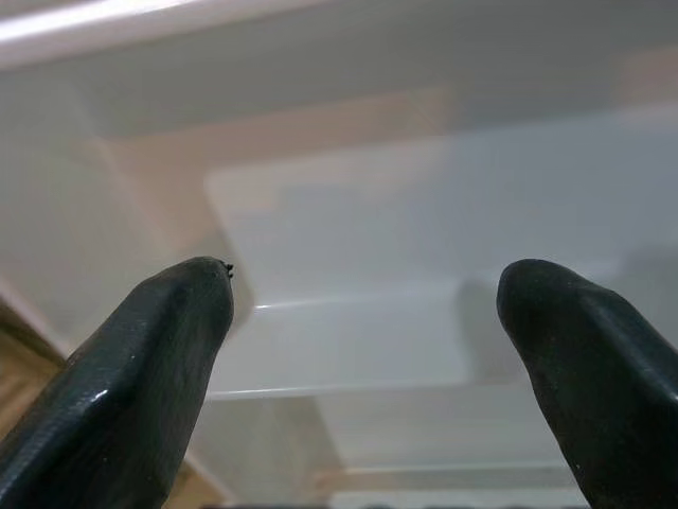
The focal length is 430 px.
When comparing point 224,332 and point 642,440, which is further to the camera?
point 224,332

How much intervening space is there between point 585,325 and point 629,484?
23 mm

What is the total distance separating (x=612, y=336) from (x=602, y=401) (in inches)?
0.41

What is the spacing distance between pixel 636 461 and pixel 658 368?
1.4 cm

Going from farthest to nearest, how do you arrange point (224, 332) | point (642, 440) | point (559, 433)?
point (224, 332)
point (559, 433)
point (642, 440)

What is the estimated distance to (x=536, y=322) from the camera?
87 millimetres

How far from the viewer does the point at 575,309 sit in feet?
0.24

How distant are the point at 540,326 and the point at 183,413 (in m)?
0.07

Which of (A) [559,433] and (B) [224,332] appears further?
(B) [224,332]

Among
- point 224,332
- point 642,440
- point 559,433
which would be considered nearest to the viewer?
point 642,440

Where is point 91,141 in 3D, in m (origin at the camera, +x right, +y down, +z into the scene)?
(-0.110, -0.049, 0.191)

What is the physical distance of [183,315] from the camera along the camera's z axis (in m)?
0.07

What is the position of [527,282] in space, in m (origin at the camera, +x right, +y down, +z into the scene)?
(0.039, 0.006, 0.091)

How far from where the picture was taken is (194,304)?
7.7 centimetres

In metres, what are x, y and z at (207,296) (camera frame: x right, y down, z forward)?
(-0.026, 0.008, 0.085)

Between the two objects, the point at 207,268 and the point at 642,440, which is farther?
the point at 207,268

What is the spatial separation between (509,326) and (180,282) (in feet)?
0.23

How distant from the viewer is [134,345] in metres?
0.06

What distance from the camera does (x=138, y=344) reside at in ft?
0.20

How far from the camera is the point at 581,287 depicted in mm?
76

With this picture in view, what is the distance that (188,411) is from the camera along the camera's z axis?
0.256 ft

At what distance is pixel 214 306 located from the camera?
9.0 centimetres
